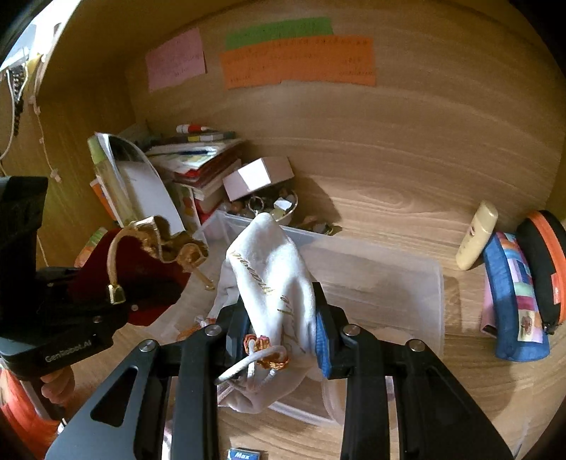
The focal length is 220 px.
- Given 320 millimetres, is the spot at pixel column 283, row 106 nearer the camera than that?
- Yes.
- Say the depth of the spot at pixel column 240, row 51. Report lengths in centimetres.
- Around 21.6 centimetres.
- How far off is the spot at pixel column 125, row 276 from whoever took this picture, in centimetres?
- Around 11.3 centimetres.
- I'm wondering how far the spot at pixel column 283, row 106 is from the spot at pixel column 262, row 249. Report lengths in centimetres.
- Around 22.5 centimetres.
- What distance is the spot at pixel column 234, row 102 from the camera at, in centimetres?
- Around 27.4 centimetres.
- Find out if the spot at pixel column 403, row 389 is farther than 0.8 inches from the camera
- Yes.
